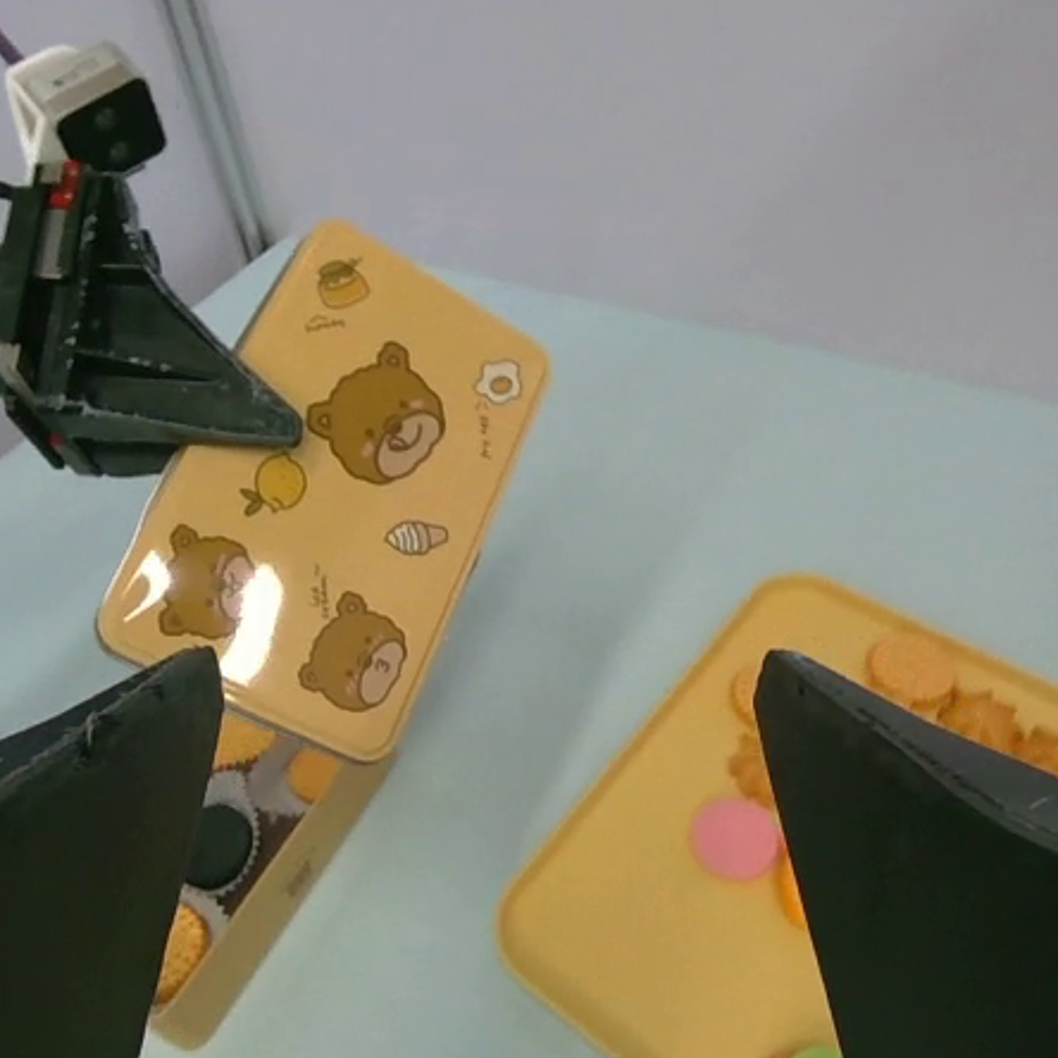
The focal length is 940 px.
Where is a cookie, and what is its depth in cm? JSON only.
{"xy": [909, 668], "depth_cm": 52.7}
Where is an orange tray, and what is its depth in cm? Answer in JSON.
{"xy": [682, 966], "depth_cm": 44.3}
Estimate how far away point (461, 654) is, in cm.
58.3
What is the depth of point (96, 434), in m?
0.324
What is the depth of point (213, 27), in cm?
84.1
